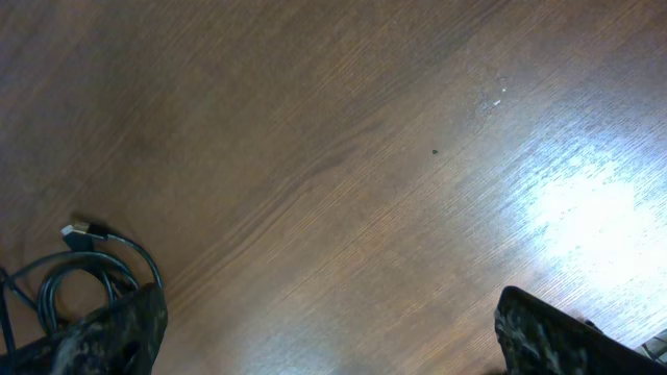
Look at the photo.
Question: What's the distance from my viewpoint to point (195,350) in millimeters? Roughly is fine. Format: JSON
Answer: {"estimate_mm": 414}

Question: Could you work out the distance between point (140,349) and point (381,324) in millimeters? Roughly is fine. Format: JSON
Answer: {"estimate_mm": 347}

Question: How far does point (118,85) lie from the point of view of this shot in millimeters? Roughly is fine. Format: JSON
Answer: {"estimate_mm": 349}

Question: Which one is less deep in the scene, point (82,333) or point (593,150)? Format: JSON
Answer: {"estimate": "point (82,333)"}

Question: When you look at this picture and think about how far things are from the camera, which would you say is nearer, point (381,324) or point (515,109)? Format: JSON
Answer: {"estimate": "point (515,109)"}

